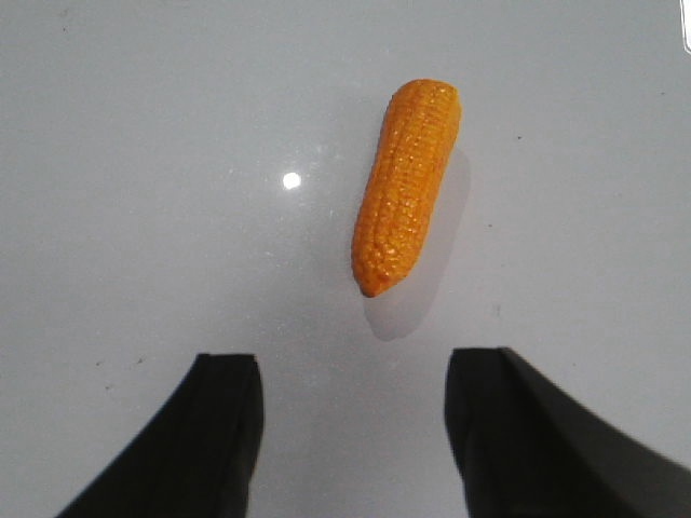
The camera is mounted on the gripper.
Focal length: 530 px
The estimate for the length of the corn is 131 mm.
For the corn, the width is 38 mm.
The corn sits 300 mm from the camera.
